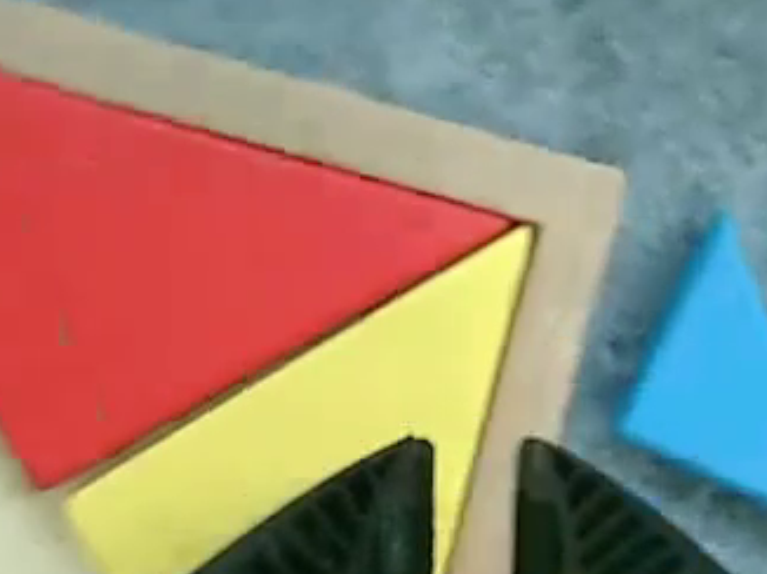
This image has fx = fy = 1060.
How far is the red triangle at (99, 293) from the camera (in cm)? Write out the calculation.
True size ≈ 4.9 cm
Edges: (43, 486), (151, 118)
Apparent size = √((151 - 43)² + (486 - 118)²) = 384 px
Distance from the camera = focal length × true size / apparent size = 1060 × 4.9 / 384 = 13.5 cm
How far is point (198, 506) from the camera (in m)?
0.14
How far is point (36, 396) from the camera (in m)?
0.13
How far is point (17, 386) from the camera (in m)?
0.13
